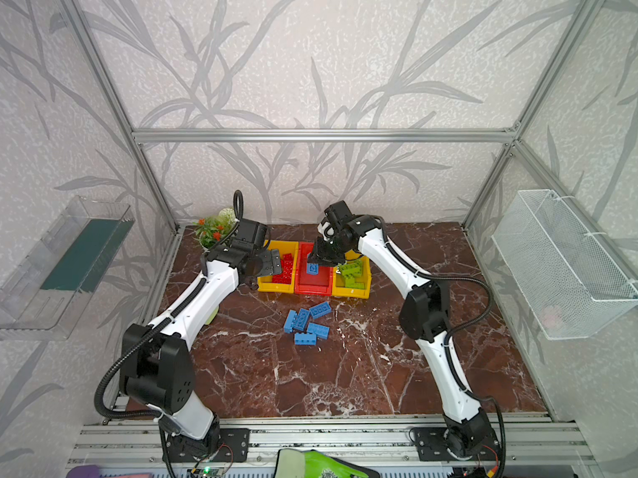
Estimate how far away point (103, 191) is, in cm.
86.7
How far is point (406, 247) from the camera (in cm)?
116.9
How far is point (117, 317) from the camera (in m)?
0.921
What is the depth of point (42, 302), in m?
0.637
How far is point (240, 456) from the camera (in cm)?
73.2
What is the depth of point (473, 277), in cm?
107.5
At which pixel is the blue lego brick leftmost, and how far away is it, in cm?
(291, 313), 95.2 cm
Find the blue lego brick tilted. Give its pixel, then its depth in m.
(299, 322), 0.944 m
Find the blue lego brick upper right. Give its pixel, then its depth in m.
(319, 311), 0.966 m
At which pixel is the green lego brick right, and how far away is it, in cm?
(351, 282), 102.8 cm
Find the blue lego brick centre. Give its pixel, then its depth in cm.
(322, 331), 93.2 cm
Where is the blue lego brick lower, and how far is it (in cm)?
(305, 338), 90.6 cm
